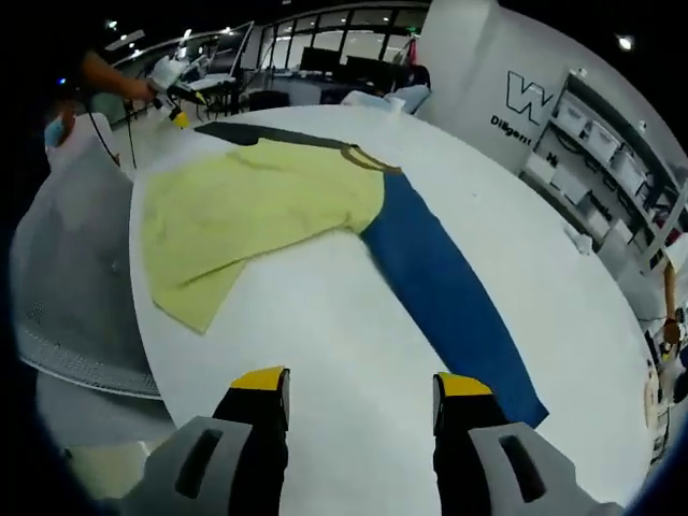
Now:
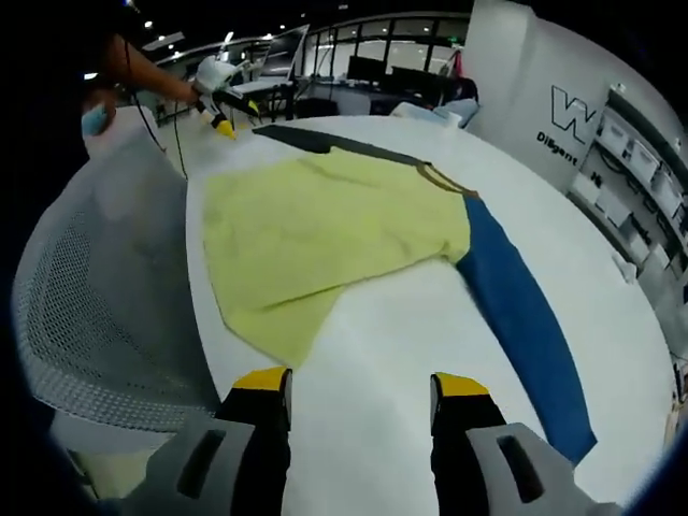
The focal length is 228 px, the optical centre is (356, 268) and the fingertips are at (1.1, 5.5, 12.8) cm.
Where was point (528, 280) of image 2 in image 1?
[447, 246]
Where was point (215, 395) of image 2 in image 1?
[147, 365]
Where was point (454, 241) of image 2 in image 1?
[356, 212]
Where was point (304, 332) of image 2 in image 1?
[212, 301]
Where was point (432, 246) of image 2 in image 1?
[334, 219]
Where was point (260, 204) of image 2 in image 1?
[189, 196]
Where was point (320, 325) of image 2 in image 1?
[226, 294]
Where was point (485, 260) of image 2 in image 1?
[393, 229]
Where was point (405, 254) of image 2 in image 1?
[305, 228]
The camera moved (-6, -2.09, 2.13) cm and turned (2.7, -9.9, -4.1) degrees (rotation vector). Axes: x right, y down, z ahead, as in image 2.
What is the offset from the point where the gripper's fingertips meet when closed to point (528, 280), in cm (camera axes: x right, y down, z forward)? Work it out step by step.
Same point in image 1: (447, 246)
Lens distortion: too large to triangulate
Depth by eye ~ 24.4 cm
Right of the camera ~ 23.3 cm
Down from the camera ~ 1.5 cm
Offset = (right, down, depth) - fingertips = (23.3, 1.5, 24.4) - (1.1, 5.5, 12.8) = (22.2, -4.0, 11.6) cm
Between the fingers? no
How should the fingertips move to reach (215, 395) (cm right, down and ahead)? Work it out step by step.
Same point in image 1: (147, 365)
Lens distortion: too large to triangulate
Depth by eye ~ 13.4 cm
Right of the camera ~ -11.1 cm
Down from the camera ~ 10.0 cm
Offset = (right, down, depth) - fingertips = (-11.1, 10.0, 13.4) - (1.1, 5.5, 12.8) = (-12.2, 4.5, 0.6) cm
Between the fingers? no
